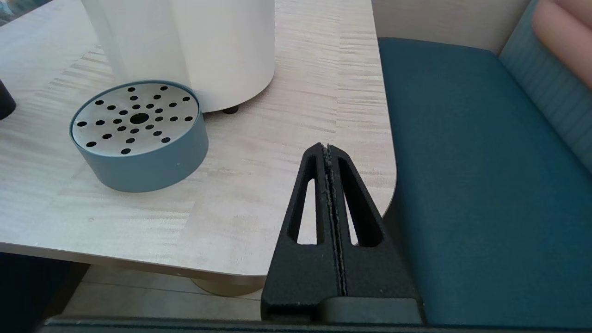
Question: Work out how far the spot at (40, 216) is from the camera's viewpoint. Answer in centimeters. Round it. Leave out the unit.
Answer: 26

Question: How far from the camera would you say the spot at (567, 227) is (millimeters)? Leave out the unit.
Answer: 598

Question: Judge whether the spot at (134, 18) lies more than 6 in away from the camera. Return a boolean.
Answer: True

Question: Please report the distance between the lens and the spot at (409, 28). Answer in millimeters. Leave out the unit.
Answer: 1269

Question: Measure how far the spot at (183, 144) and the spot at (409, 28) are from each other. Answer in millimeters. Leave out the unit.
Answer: 1292

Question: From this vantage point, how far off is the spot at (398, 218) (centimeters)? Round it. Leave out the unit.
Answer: 63

